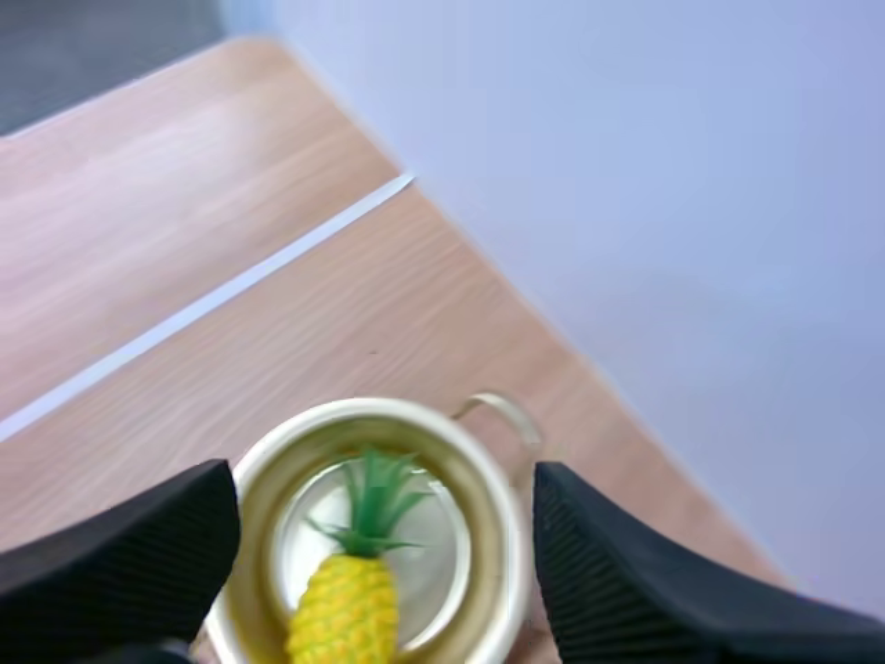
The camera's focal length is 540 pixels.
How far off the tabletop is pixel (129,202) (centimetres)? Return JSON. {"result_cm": 0.0}
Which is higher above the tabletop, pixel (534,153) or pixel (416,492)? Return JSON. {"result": "pixel (534,153)"}
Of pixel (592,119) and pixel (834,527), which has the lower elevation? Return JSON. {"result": "pixel (834,527)"}
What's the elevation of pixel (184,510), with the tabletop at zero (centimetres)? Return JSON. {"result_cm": 27.0}
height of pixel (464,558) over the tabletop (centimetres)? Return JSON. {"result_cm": 7.2}
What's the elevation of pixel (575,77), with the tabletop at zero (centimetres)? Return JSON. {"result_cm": 19.6}
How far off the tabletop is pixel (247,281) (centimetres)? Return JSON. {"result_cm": 0.0}
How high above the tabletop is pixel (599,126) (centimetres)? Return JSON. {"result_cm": 18.3}
